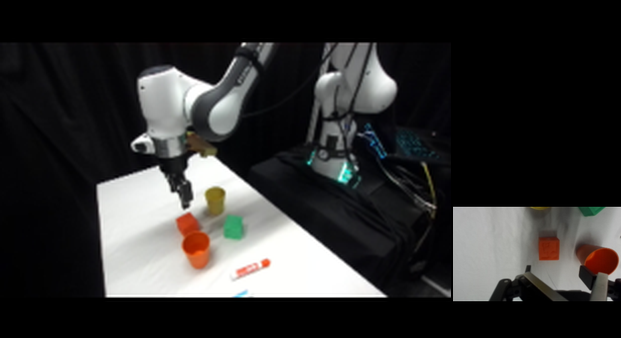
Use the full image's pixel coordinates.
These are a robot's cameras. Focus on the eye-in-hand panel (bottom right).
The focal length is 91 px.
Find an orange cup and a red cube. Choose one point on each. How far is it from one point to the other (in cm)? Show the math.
Orange cup: pixel (600, 259), depth ≈ 26.7 cm
Red cube: pixel (549, 249), depth ≈ 24.3 cm
Difference in the image plane ≈ 15.6 cm
Depth difference = 26.7 − 24.3 = 2.4 cm
Straight-line distance = √(difference in the image plane² + depth difference²) = √(15.6² + 2.4²) = 15.8 cm
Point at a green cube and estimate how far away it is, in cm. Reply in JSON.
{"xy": [591, 210], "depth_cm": 21.0}
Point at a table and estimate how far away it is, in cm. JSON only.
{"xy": [490, 245], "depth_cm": 29.8}
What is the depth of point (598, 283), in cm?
9.0
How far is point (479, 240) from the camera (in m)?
0.294
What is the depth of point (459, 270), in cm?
33.4
